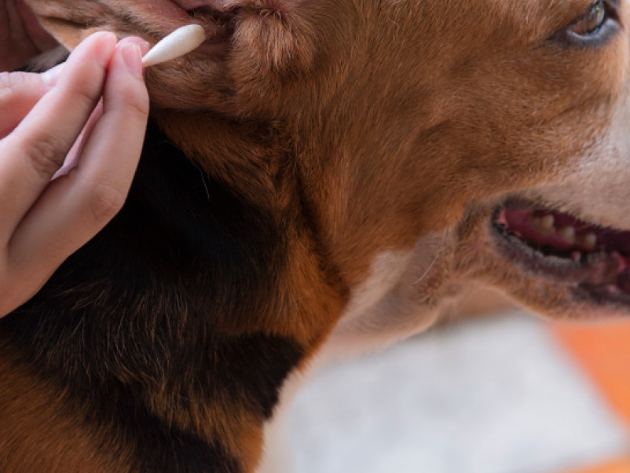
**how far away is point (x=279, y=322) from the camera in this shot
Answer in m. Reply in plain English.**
Close to 0.448 m.

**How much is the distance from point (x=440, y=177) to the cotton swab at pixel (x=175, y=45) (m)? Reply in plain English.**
Looks like 0.123 m.

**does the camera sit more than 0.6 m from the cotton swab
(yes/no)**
No.

